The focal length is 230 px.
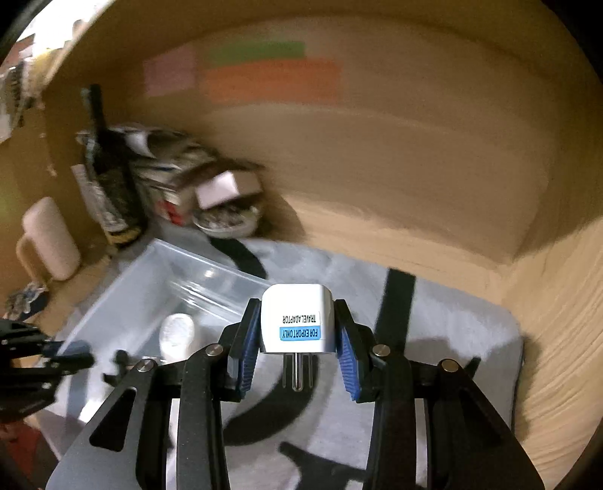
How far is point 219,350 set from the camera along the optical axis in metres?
0.075

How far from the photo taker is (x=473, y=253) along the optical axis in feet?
0.929

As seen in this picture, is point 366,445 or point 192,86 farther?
point 192,86

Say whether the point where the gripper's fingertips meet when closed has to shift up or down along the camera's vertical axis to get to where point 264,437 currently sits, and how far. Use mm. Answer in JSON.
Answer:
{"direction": "down", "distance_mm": 128}

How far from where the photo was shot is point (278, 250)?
33.0cm

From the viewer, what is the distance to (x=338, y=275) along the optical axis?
302 millimetres

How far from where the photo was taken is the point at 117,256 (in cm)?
28.9

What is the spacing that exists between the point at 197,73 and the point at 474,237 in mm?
500

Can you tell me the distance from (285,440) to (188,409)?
16.6cm

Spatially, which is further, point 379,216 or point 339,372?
point 379,216

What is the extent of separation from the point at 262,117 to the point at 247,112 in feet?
0.085

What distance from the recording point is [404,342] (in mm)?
228

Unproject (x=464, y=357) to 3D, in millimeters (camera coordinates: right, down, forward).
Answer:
(199, 125, 200)

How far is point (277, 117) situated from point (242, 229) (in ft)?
0.548

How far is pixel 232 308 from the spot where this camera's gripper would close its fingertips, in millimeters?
145

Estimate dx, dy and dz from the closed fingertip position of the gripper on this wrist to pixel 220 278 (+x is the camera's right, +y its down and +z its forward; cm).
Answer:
(-7.5, -1.0, 9.1)

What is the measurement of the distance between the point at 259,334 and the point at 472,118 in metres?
0.310

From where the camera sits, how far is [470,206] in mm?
249

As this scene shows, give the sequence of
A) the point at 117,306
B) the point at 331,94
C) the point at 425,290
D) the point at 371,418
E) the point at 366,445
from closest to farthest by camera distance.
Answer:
the point at 366,445, the point at 371,418, the point at 117,306, the point at 331,94, the point at 425,290

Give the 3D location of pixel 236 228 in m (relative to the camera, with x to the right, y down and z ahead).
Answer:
(-0.084, -0.032, 0.319)

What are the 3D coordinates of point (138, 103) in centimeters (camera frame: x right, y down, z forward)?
(-33.7, -31.5, 33.8)

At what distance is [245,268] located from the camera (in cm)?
31.0

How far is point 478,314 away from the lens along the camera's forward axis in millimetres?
225

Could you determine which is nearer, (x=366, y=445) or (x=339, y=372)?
(x=366, y=445)

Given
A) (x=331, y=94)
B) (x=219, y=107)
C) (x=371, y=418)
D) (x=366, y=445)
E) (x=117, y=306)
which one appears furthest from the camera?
(x=219, y=107)

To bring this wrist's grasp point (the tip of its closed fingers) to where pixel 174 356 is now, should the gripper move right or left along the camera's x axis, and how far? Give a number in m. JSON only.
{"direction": "left", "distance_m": 0.111}

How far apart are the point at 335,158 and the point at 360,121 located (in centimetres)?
6.2
